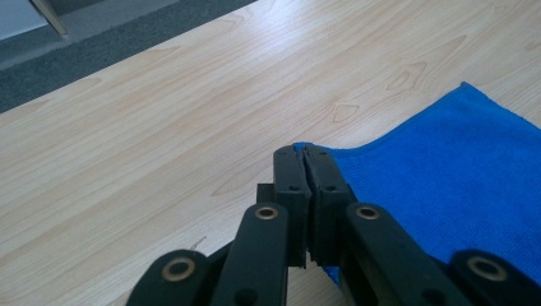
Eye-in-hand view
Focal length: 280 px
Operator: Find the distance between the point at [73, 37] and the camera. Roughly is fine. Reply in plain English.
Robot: Somewhere near 113 cm.
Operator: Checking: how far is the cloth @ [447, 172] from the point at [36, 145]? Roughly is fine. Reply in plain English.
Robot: 35 cm or so.
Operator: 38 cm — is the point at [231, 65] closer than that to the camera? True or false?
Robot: true
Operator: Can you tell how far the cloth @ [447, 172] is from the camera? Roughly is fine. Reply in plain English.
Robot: 23 cm, roughly.
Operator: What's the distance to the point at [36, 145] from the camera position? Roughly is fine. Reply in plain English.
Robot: Roughly 24 cm.
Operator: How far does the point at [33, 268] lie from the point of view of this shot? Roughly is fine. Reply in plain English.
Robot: I'd say 19 cm.
